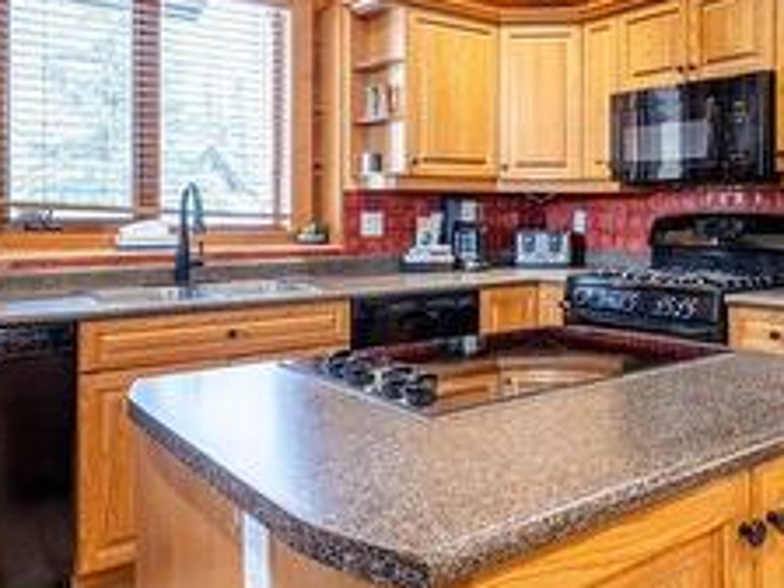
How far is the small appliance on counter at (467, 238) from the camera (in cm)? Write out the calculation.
Opposite edges: (462, 196), (465, 271)
Actual size ~ 38.3 cm
Apparent size = sqrt((465 - 462)**2 + (271 - 196)**2) = 75 px
Focal length ~ 840 px
Depth = focal length * actual size / apparent size = 840 * 38.3 / 75 = 429.0 cm
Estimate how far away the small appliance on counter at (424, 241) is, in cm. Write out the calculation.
Opposite edges: (428, 214), (427, 270)
Actual size ~ 28.0 cm
Apparent size = sqrt((428 - 427)**2 + (270 - 214)**2) = 56 px
Depth = focal length * actual size / apparent size = 840 * 28.0 / 56 = 420.0 cm
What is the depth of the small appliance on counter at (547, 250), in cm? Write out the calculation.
Opposite edges: (514, 249), (580, 250)
Actual size ~ 34.9 cm
Apparent size = sqrt((580 - 514)**2 + (250 - 249)**2) = 66 px
Depth = focal length * actual size / apparent size = 840 * 34.9 / 66 = 444.2 cm
